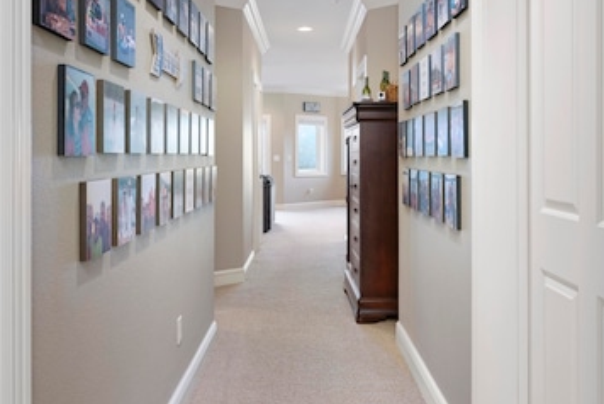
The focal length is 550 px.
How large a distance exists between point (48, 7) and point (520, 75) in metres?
1.37

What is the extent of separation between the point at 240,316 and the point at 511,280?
2722 mm

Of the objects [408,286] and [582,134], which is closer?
[582,134]

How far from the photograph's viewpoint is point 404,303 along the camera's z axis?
3.47 m

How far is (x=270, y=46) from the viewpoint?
7698 mm

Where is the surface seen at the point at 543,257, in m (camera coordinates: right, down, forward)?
(0.73, 0.16, 1.70)

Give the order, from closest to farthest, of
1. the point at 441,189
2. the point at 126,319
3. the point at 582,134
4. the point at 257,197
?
the point at 582,134 → the point at 126,319 → the point at 441,189 → the point at 257,197

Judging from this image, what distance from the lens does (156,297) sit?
2178 mm

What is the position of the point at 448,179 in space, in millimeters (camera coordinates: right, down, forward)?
(591, -97, 2237)

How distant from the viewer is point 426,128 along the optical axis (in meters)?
2.59

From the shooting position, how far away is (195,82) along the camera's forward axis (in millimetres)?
2780

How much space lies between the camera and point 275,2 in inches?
216

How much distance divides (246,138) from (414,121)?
2979 millimetres

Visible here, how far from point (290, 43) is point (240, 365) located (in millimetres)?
5320

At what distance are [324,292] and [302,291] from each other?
200mm

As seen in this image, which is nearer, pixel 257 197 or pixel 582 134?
pixel 582 134

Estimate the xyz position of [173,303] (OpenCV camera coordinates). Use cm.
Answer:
(-56, 43, 248)

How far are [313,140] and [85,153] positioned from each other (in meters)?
11.8

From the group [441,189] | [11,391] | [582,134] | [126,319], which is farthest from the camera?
[441,189]

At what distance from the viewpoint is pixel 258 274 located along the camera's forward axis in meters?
5.69

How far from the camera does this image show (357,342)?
370cm

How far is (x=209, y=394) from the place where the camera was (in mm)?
2862

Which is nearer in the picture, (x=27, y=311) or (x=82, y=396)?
(x=27, y=311)
